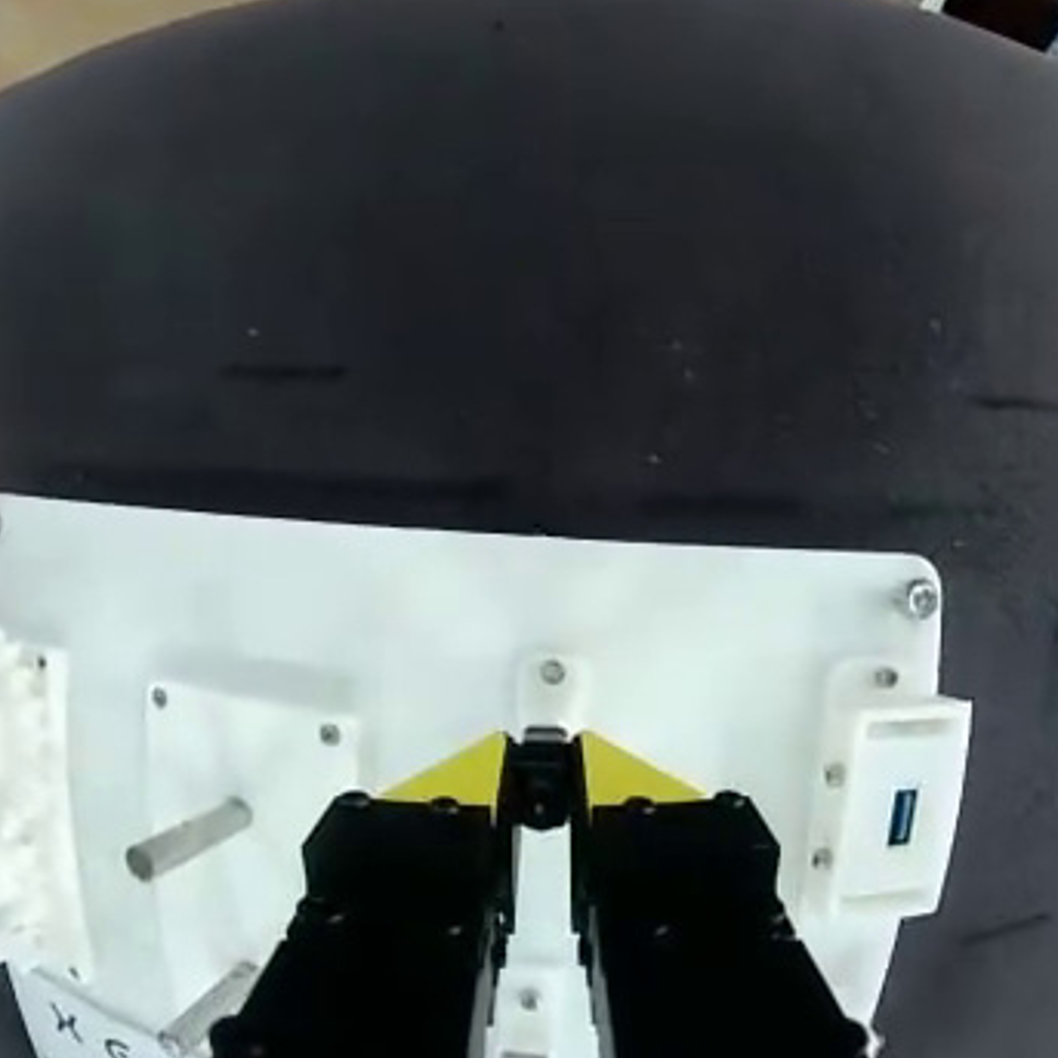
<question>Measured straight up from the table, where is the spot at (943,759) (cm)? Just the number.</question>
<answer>3.0</answer>
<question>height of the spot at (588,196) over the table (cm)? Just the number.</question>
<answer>0.0</answer>
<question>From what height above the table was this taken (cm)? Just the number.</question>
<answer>15.6</answer>
